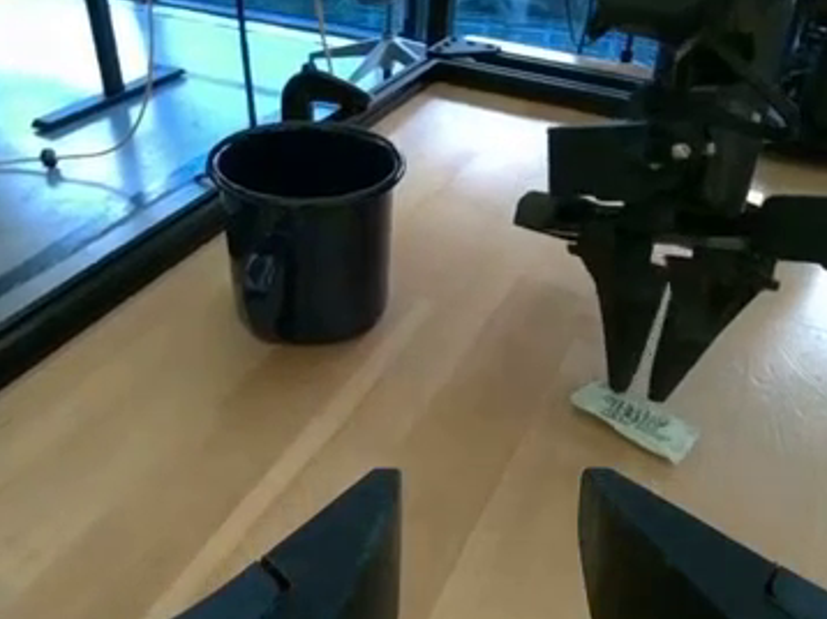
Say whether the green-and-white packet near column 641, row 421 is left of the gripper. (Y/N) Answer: N
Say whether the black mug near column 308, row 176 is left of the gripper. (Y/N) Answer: Y
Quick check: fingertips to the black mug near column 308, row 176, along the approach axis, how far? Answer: About 34.9 centimeters, forward only.
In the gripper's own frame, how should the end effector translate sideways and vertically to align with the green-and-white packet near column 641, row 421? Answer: It's 11.1 centimeters right and 9.7 centimeters down in the gripper's frame.
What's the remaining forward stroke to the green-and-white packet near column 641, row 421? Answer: Around 25.0 centimeters forward.
